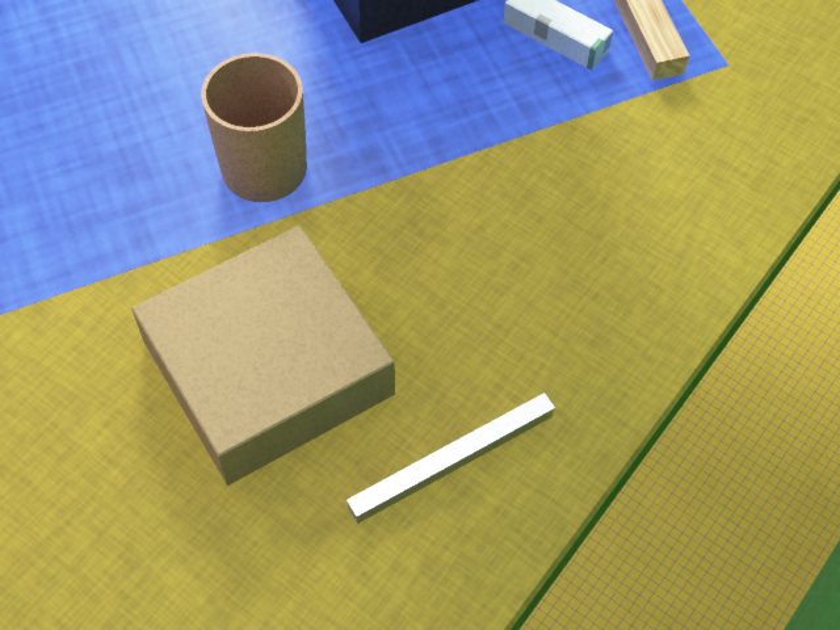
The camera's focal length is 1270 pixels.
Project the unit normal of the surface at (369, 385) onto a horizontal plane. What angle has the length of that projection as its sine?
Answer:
Approx. 90°
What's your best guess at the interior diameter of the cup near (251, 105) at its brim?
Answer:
Approx. 42 millimeters
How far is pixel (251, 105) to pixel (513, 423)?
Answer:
Approx. 204 millimeters
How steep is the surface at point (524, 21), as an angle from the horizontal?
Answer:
Approx. 89°
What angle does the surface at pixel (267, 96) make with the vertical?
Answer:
Approx. 2°
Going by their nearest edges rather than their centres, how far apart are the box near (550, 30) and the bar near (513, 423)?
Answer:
Approx. 195 millimeters
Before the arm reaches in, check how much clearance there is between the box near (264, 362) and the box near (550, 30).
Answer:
Approx. 180 millimeters
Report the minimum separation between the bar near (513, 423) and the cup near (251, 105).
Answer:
Approx. 156 millimeters
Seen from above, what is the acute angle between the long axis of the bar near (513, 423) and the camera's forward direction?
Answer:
Approx. 58°
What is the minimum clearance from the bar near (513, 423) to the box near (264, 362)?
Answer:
Approx. 35 millimeters
